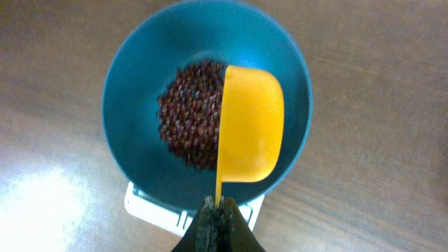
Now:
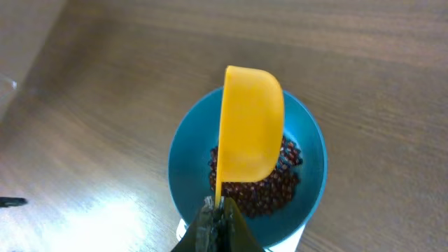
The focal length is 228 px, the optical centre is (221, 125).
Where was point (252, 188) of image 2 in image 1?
[214, 138]
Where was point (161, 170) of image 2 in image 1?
[92, 130]
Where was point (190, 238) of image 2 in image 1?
on the gripper
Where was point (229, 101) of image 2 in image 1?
moved
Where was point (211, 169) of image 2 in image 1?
[161, 121]
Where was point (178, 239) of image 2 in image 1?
[128, 207]
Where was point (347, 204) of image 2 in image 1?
[311, 142]
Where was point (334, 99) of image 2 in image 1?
[296, 31]
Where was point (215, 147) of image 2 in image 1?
[163, 93]
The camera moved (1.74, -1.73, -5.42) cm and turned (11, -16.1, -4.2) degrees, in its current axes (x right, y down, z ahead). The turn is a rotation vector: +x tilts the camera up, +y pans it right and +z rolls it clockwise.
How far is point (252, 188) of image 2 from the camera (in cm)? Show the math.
Match in image 1: (214, 138)
Lens distortion: small
Without the rotation = (214, 138) rotated by (-11, 16.1, 4.2) degrees = (278, 186)
Parallax in x = 278 - 252 = 26 px
Pixels from centre = 278 - 221 = 57 px
Depth = (focal length × move right - pixels from centre × move ahead) / parallax = (228 × 1.74 - 57 × (-5.42)) / 26 = (396.72 - (-308.94)) / 26 = 705.66 / 26 = 27.1 cm
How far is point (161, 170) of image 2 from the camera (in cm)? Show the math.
Match in image 1: (92, 130)
Lens distortion: small
Without the rotation = (92, 130) rotated by (-11, 16.1, 4.2) degrees = (164, 165)
Parallax in y = 165 - 170 = -5 px, too small to triangulate
Depth by eye ≈ 38.9 cm
